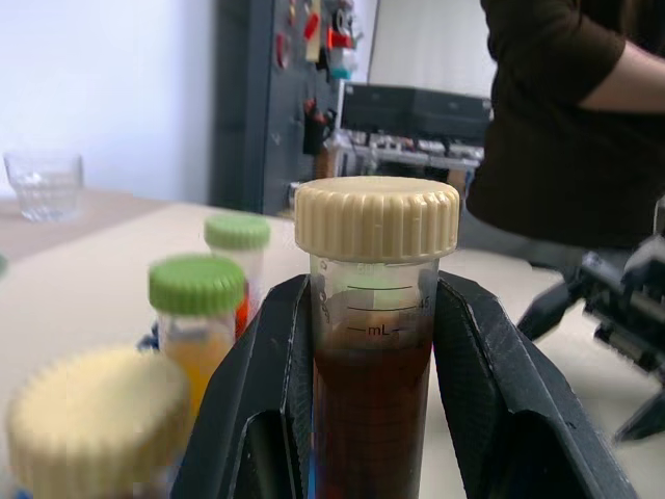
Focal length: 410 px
I'm curious how wide the green cap seen at (190,285) is. Approximately 3.3 centimeters.
Estimate depth: the green cap seen at (190,285). Around 14.4 centimeters.
